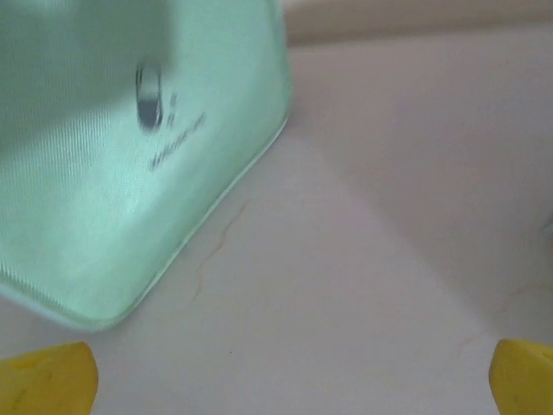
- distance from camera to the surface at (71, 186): 8.6 inches
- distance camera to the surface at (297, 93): 16.0 inches
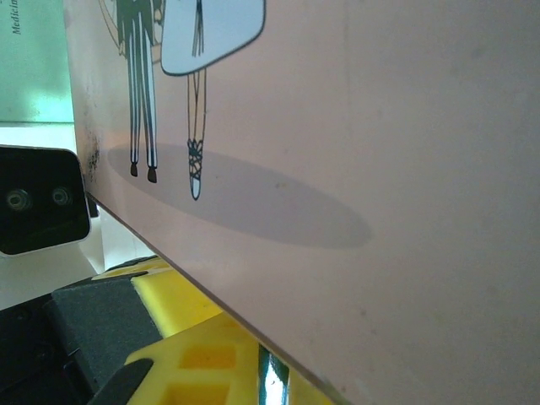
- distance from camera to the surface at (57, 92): 15.1 inches
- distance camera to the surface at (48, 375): 4.3 inches
